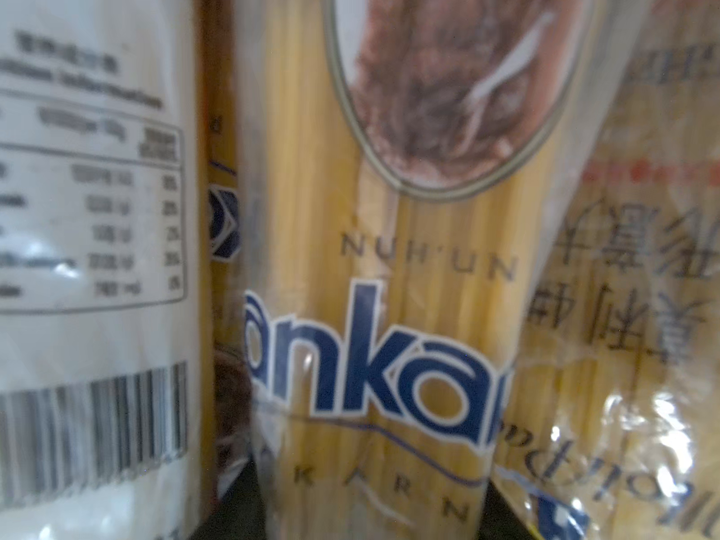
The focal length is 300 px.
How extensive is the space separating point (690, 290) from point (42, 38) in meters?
0.12

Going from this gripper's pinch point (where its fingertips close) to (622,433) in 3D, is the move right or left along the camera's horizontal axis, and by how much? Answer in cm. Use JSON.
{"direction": "right", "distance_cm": 6.3}

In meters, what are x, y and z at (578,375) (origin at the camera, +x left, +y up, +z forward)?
(-0.053, -0.024, 0.073)

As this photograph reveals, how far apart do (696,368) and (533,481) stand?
46 mm

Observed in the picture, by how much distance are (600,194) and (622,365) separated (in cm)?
3.7

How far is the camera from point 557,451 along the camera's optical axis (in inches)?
3.06

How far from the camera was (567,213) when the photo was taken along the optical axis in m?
0.07

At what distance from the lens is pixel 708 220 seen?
2.41 inches

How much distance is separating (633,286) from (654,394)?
2.4cm

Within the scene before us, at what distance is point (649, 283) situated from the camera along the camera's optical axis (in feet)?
0.21

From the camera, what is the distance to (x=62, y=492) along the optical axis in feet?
0.18

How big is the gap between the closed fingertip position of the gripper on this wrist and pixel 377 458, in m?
0.04

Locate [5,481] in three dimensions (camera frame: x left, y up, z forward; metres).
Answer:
(0.058, -0.032, 0.049)

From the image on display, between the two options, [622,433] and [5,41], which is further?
[622,433]

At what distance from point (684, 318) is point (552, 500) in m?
0.05

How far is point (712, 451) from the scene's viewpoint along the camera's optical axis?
6.8 centimetres

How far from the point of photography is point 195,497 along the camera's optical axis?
7.1 cm

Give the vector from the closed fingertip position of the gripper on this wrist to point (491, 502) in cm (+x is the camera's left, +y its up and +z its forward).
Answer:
(-2.9, 0.3, -2.9)

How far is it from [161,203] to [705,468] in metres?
0.13

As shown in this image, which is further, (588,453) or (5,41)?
(588,453)

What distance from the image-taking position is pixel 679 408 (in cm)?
6.7

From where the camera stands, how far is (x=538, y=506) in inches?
3.20

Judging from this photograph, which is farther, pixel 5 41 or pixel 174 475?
pixel 174 475

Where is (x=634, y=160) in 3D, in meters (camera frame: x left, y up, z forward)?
(-0.058, 0.022, 0.063)
